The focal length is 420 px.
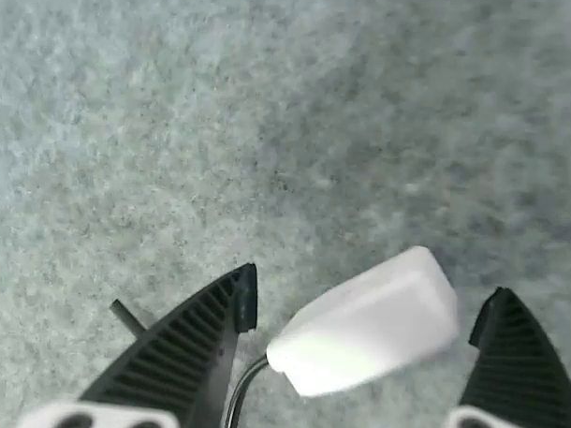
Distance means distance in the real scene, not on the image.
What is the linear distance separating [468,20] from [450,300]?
80 millimetres

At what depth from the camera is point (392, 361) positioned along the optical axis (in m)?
0.11

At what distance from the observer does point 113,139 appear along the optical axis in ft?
0.55

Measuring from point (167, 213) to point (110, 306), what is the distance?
44mm

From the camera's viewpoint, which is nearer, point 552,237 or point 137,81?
point 552,237

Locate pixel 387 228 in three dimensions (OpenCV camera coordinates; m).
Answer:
(0.032, 0.005, 0.133)

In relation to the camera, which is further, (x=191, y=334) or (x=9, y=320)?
(x=9, y=320)

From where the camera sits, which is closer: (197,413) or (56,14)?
(197,413)

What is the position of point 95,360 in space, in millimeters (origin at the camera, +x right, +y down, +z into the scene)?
(-79, 61, 178)

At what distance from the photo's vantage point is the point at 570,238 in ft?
0.38

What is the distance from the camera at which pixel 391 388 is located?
0.447 feet

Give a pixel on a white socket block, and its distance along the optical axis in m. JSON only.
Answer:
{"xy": [370, 327], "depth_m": 0.108}

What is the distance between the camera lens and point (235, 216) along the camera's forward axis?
15.2cm

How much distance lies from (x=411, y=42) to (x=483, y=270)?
0.07 m

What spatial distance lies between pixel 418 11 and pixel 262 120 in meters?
0.06

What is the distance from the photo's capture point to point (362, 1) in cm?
13.2

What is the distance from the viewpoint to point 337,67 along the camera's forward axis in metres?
0.14

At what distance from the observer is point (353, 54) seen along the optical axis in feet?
0.44
